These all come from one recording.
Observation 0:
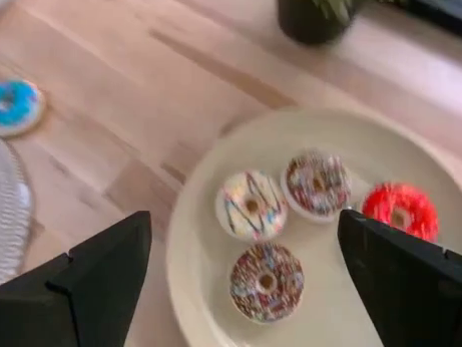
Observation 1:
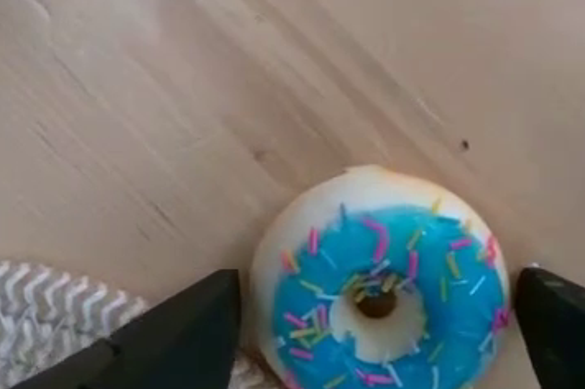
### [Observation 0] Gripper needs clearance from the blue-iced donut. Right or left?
right

